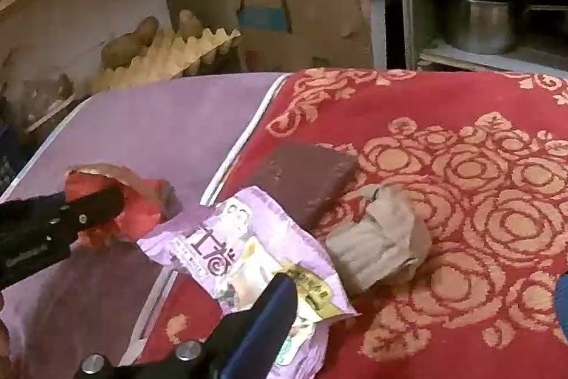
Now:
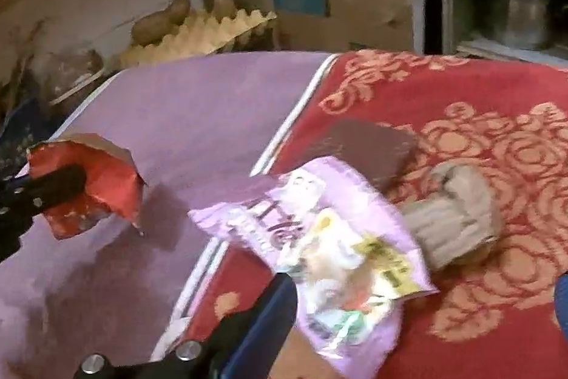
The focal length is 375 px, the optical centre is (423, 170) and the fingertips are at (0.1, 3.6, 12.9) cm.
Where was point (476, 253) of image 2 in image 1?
[399, 275]
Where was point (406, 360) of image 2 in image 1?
out of view
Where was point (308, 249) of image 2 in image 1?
[235, 276]
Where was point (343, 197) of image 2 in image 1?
[265, 226]
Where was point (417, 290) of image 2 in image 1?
[338, 313]
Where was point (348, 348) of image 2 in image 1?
[278, 368]
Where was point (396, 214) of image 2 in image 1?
[313, 241]
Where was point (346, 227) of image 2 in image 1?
[267, 255]
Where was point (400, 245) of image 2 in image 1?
[319, 270]
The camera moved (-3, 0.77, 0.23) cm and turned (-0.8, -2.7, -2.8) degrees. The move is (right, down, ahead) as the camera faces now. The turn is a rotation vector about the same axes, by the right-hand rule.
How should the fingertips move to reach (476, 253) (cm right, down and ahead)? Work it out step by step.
Same point in image 1: (399, 275)
Lens distortion: small
Without the rotation = (399, 275) rotated by (0.8, 2.7, 2.8) degrees = (412, 268)
Parallax in x = 412 - 476 = -64 px
Pixels from centre = 412 - 423 = -11 px
Depth = (focal length * move right - pixels from centre * move ahead) / parallax = (375 * (-3) - (-11) * 0.23) / (-64) = (-1125 - (-2.53)) / (-64) = -1122.47 / (-64) = 17.5 cm
Right of the camera = (x - centre x) * depth / focal length = (476 - 423) * 17.5 / 375 = 2.5 cm
Down from the camera = (y - centre y) * depth / focal length = (253 - 170) * 17.5 / 375 = 3.9 cm
Offset = (right, down, depth) - fingertips = (2.5, 3.9, 17.5) - (0.1, 3.6, 12.9) = (2.4, 0.3, 4.6) cm
Between the fingers? no
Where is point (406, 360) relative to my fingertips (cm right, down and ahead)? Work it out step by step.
Same point in image 1: out of view, so can't triangulate
Depth by eye: about 15.0 cm
Right of the camera: about -0.8 cm
Down from the camera: about 8.3 cm
Offset = (right, down, depth) - fingertips = (-0.8, 8.3, 15.0) - (0.1, 3.6, 12.9) = (-0.9, 4.7, 2.1) cm
Between the fingers? no
